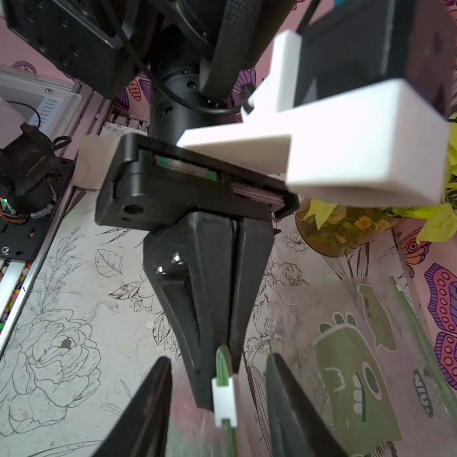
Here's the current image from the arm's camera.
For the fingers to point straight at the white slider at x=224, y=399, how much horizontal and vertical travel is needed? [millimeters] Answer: right: 1 millimetre / down: 12 millimetres
